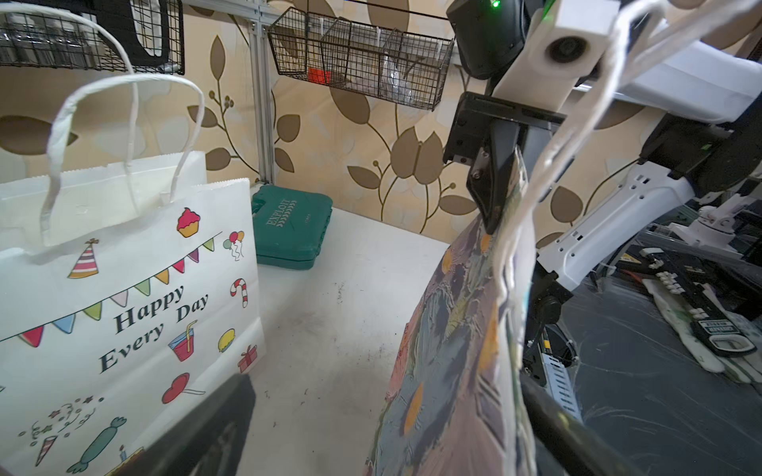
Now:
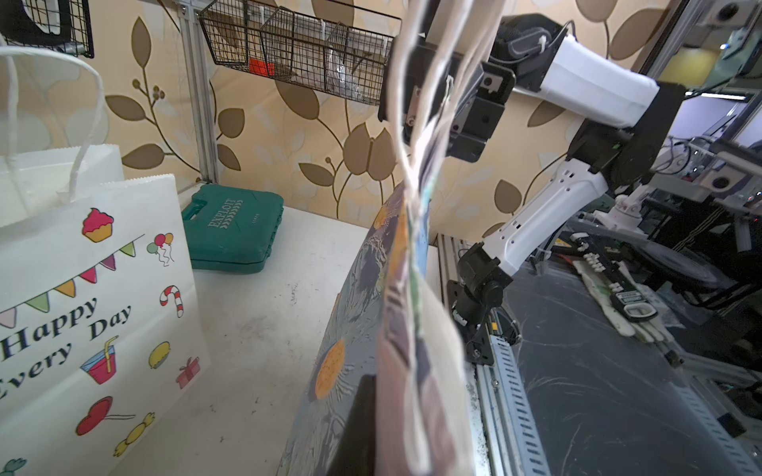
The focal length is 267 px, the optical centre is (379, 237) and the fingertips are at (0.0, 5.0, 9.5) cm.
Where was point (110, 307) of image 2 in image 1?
[193, 295]
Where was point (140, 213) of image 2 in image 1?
[221, 213]
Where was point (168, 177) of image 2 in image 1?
[244, 181]
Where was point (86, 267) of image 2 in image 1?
[177, 258]
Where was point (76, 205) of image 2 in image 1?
[174, 205]
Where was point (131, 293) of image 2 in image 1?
[209, 283]
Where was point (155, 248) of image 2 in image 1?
[229, 244]
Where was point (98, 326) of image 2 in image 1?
[183, 310]
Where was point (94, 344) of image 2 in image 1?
[179, 326]
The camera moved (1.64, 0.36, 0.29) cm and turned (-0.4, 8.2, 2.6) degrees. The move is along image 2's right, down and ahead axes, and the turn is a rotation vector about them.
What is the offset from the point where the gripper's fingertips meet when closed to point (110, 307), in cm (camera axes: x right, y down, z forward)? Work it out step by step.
Match in image 1: (193, 295)
Lens distortion: small
Corrected for the turn = (193, 295) rotated by (0.4, -8.2, -2.6) degrees = (133, 310)
Disparity in x = 133 - 110 = 23 px
Pixels from centre = 133 - 379 = -246 px
Depth = (focal length * move right - pixels from centre * move ahead) / disparity = (267 * 1.64 - (-246) * 0.29) / 23 = (437.88 - (-71.34)) / 23 = 509.22 / 23 = 22.1 cm
Right of the camera ≈ -22.4 cm
Down from the camera ≈ 5.5 cm
From the fingertips = (right, down, depth) - fingertips = (-22.4, 5.5, 22.1) - (0.0, 5.0, 9.5) = (-22.4, 0.5, 12.6) cm
If I closed now, would that point be between the fingertips? no
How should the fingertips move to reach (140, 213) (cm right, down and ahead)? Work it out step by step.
Match in image 1: (221, 213)
Lens distortion: small
Corrected for the turn = (221, 213) rotated by (0.4, -8.2, -2.6) degrees = (163, 217)
Disparity in x = 163 - 140 = 23 px
Pixels from centre = 163 - 379 = -216 px
Depth = (focal length * move right - pixels from centre * move ahead) / disparity = (267 * 1.64 - (-216) * 0.29) / 23 = (437.88 - (-62.64)) / 23 = 500.52 / 23 = 21.8 cm
Right of the camera ≈ -19.6 cm
Down from the camera ≈ -1.8 cm
From the fingertips = (right, down, depth) - fingertips = (-19.6, -1.8, 21.8) - (0.0, 5.0, 9.5) = (-19.6, -6.8, 12.3) cm
If I closed now, would that point be between the fingertips? no
